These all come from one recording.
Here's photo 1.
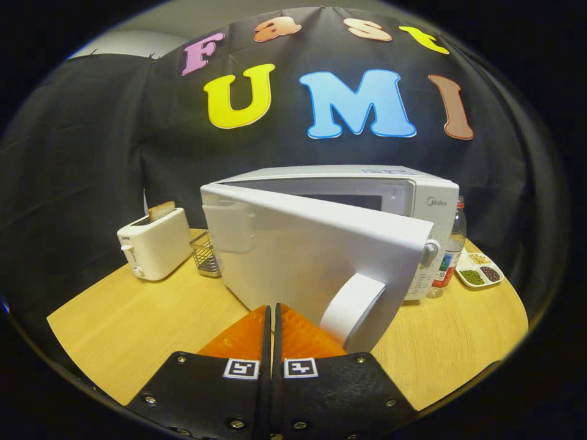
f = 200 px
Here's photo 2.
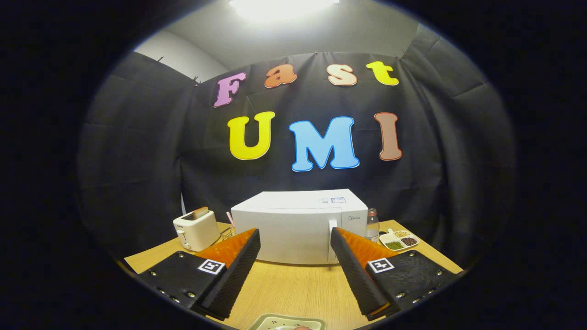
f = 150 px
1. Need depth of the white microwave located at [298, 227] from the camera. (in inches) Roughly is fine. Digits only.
14
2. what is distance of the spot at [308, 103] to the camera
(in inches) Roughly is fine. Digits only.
30
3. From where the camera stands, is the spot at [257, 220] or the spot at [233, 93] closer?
spot at [257, 220]
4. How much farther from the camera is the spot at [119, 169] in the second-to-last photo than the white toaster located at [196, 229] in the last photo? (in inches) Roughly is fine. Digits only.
8
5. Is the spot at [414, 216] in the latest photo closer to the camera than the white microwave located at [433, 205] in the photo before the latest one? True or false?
false
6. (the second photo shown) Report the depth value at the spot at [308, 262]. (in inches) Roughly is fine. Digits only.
15
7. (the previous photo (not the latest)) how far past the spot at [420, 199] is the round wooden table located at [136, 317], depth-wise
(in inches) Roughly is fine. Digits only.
2
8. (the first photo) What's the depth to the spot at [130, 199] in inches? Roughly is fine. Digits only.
29
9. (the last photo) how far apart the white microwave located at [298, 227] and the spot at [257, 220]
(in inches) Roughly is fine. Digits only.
4
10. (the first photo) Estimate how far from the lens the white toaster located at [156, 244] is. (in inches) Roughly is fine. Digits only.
16
